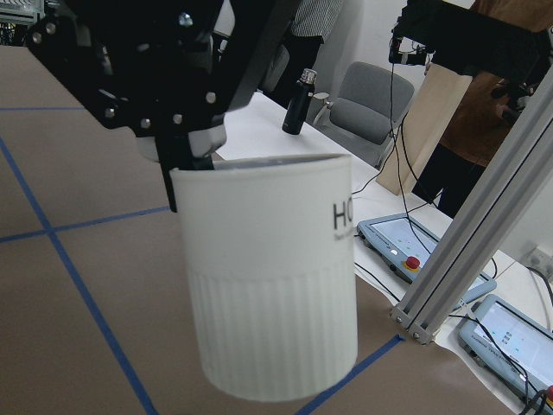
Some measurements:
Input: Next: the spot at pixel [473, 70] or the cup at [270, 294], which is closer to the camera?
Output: cup at [270, 294]
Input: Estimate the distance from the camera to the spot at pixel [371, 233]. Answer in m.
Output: 0.976
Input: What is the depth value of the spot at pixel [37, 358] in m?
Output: 0.414
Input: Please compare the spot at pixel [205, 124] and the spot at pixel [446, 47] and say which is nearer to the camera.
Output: spot at pixel [205, 124]
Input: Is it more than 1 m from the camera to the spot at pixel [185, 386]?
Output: no
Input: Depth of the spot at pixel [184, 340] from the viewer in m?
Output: 0.485
